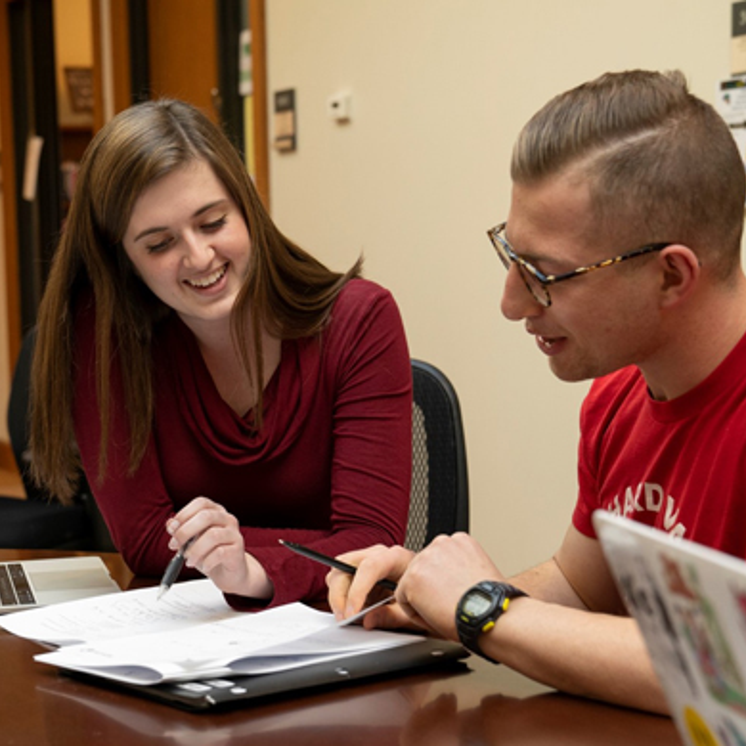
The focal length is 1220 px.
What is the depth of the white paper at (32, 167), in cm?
613.1
